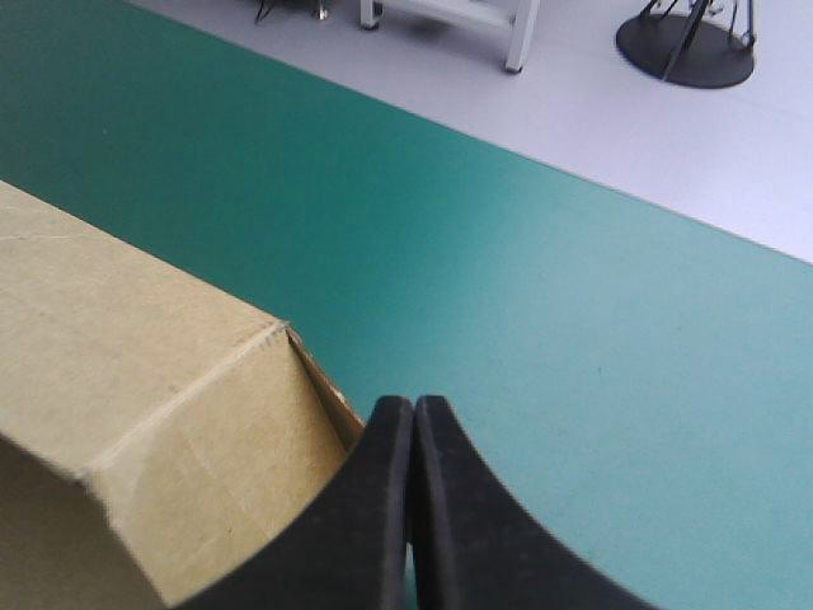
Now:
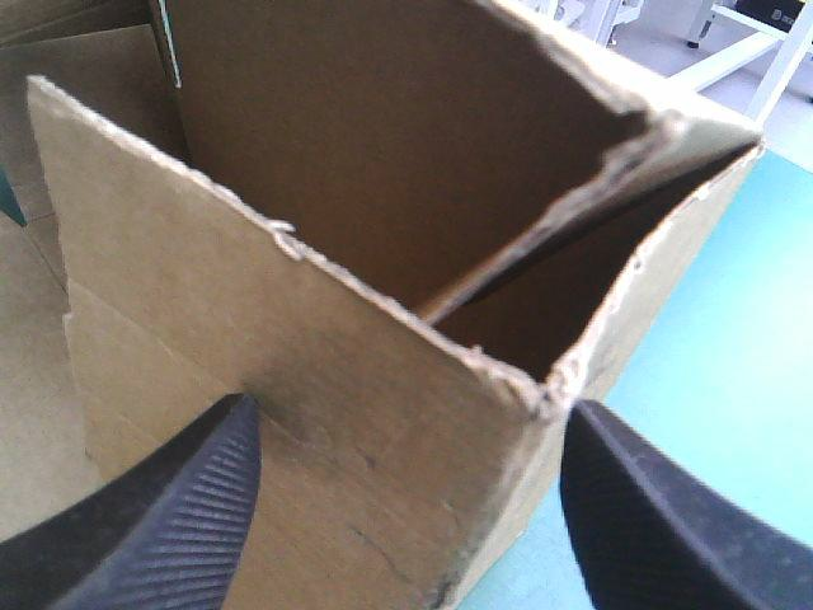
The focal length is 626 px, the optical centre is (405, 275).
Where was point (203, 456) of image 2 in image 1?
on the gripper
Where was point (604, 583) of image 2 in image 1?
on the gripper
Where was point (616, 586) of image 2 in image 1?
on the gripper
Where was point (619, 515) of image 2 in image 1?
on the gripper
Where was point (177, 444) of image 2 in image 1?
on the gripper
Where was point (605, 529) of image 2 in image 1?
on the gripper
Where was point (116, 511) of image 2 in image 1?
on the gripper
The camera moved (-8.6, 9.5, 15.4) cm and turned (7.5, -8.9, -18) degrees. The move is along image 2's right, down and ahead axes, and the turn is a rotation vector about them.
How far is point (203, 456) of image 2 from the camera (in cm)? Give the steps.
Match in image 1: it moves with the camera, so can't triangulate
Depth ~ 9.3 cm
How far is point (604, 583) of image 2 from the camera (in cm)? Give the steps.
Match in image 1: it moves with the camera, so can't triangulate
Depth ~ 10.1 cm
